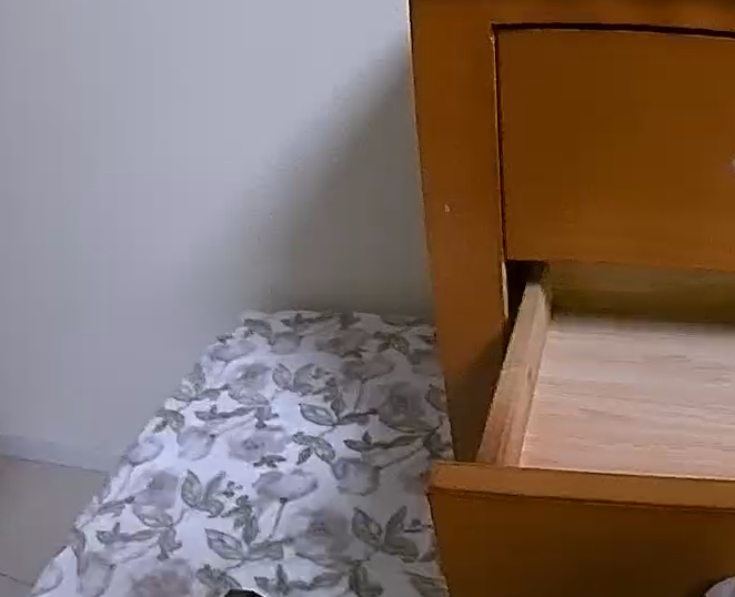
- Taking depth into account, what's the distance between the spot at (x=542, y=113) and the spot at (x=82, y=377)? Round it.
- About 117 cm.
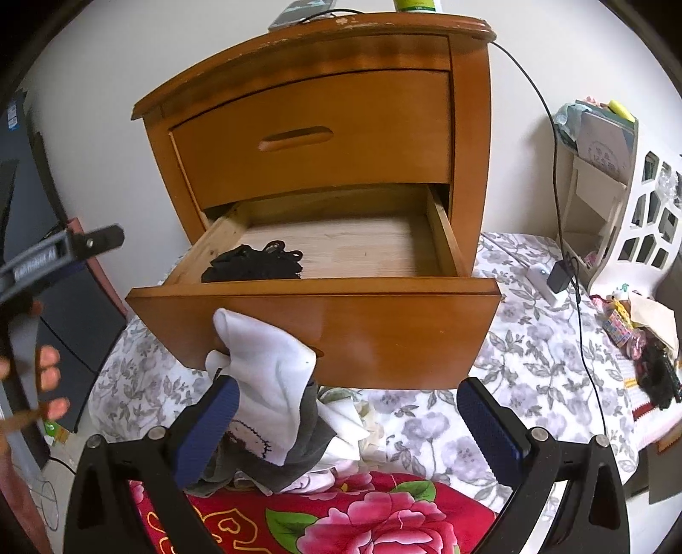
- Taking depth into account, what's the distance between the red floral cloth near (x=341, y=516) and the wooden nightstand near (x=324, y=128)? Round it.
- About 40 cm.
